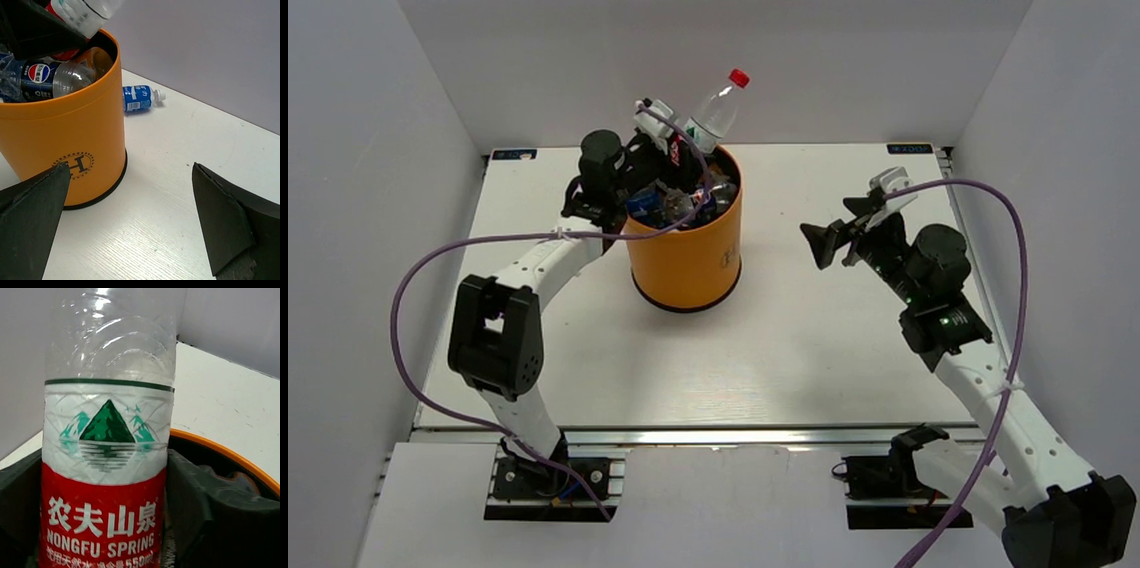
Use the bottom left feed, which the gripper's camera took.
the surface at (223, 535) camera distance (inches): 2.8
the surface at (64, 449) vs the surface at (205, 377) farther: surface at (205, 377)
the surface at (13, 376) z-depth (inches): 15.8
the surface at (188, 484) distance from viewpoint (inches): 4.0
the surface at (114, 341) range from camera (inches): 4.3
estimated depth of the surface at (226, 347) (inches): 29.8
